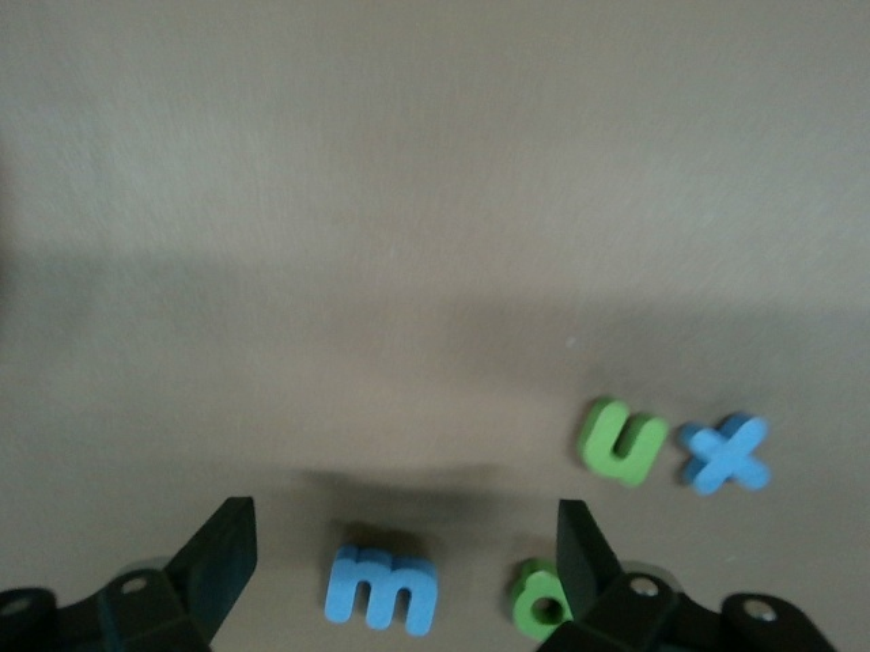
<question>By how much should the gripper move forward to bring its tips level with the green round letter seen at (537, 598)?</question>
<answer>0.3 inches</answer>
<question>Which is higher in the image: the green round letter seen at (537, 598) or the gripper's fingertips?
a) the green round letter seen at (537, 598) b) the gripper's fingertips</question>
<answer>b)</answer>
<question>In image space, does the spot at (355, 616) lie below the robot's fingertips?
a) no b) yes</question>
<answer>b)</answer>
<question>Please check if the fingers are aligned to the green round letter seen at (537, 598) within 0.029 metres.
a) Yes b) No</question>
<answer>b)</answer>
